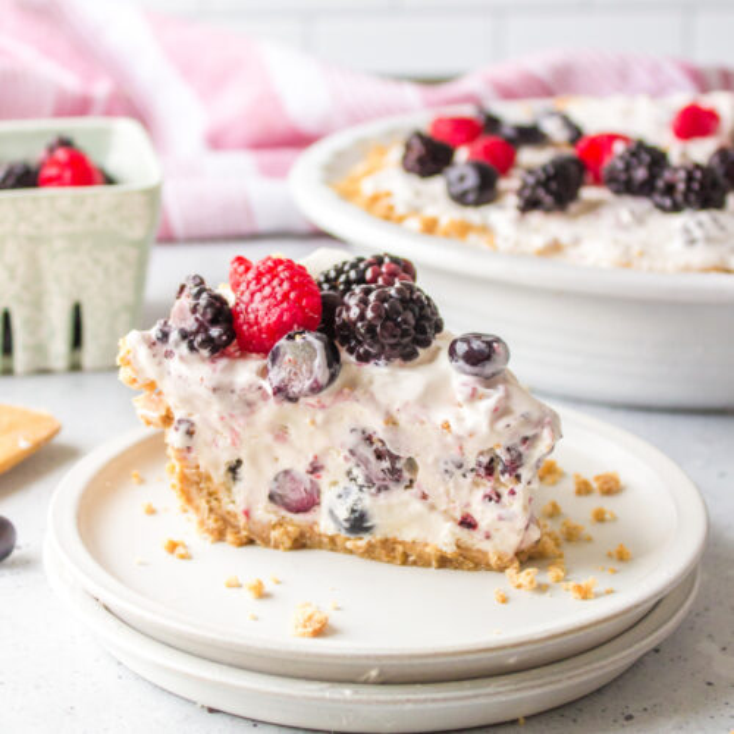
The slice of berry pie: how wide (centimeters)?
7.6
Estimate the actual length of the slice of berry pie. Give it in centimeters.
10.8
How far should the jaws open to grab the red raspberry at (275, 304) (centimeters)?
2.2
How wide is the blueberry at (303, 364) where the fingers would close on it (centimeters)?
1.6
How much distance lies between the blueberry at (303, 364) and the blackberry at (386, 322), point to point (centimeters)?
2.3
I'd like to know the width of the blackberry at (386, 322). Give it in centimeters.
2.6
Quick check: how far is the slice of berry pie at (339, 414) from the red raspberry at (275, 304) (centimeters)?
3.2
